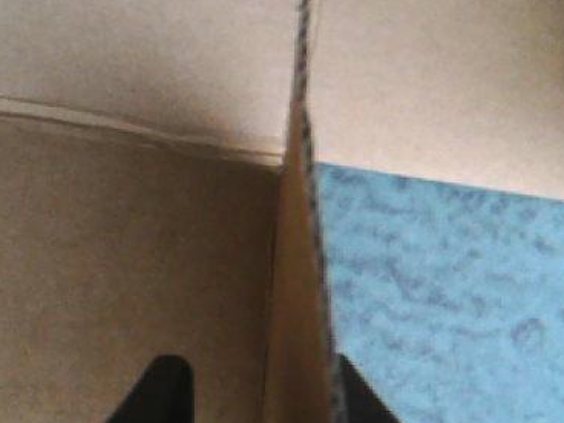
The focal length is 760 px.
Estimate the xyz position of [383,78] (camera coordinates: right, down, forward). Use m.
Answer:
(0.023, -0.030, 0.176)

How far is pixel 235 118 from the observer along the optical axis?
16.7cm

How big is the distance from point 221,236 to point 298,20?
0.167 feet

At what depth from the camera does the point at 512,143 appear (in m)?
0.187

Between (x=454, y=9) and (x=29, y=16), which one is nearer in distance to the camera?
(x=29, y=16)

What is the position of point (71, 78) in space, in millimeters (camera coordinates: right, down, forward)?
(-44, -28, 156)

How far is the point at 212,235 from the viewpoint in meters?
0.169

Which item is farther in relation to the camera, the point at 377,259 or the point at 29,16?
the point at 377,259

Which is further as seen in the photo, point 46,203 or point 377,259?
point 377,259

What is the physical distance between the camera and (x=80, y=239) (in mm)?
161

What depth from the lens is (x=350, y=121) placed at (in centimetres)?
17.4

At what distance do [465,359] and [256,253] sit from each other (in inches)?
2.47

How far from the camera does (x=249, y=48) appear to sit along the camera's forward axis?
0.166 metres

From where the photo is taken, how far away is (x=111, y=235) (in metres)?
0.163

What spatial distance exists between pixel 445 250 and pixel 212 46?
0.075 metres

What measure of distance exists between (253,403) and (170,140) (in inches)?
2.54

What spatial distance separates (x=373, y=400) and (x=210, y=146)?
3.15 inches

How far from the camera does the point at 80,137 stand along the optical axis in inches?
6.20

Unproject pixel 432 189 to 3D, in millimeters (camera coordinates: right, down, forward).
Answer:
(36, -5, 184)

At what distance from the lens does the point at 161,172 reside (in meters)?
0.163
